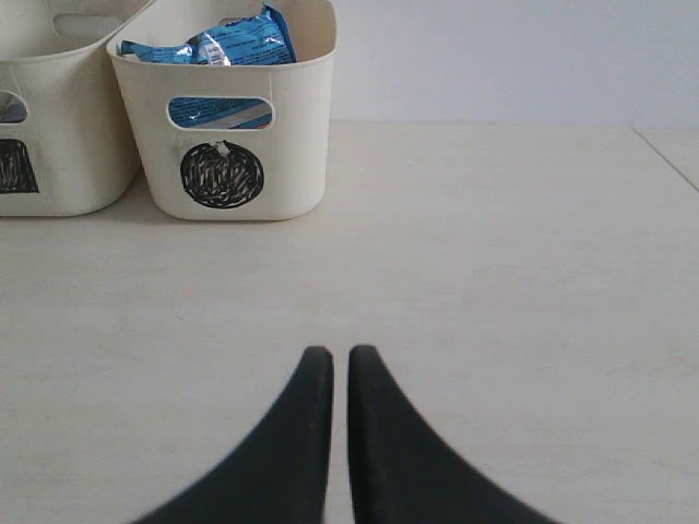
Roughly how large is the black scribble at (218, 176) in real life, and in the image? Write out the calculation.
Real size ≈ 6.6 cm
Edges: (183, 181), (262, 170)
Size in the image = √((262 − 183)² + (181 − 170)²) = 80 px
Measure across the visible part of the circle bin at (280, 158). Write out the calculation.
Real size ≈ 15.6 cm
Edges: (127, 110), (329, 110)
Size in the image = 329 − 127 = 202 px
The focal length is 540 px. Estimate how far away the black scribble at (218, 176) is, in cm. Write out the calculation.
Distance from the camera = focal length × real size ÷ size in the image = 540 × 6.6 ÷ 80 = 44.5 cm
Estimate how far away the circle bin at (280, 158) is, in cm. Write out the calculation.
Distance from the camera = focal length × real size ÷ size in the image = 540 × 15.6 ÷ 202 = 41.7 cm
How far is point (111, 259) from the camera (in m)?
0.43
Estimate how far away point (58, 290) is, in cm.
39.9
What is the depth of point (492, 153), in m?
0.60
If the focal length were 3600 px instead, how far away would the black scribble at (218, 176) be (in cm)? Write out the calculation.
Distance from the camera = focal length × real size ÷ size in the image = 3600 × 6.6 ÷ 80 = 297.0 cm
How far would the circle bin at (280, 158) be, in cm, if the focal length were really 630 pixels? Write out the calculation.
Distance from the camera = focal length × real size ÷ size in the image = 630 × 15.6 ÷ 202 = 48.7 cm
